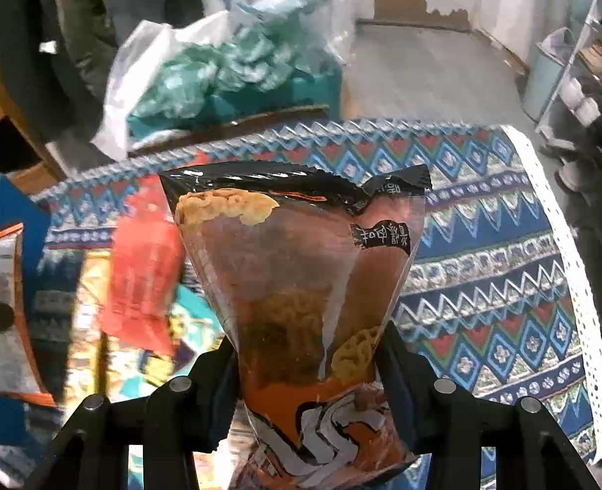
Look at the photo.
whether the spot at 135,427 is farther from the viewer than the spot at 533,213 no
In this picture, how far from the camera is the spot at 95,294? approx. 23.5 cm
Give me the range from the camera to the spot at 470,425. approx. 5.5 cm
How much distance separates the camera from the spot at 351,283? approx. 9.3 cm
camera to the spot at 427,155 distance pls approx. 29.5 cm
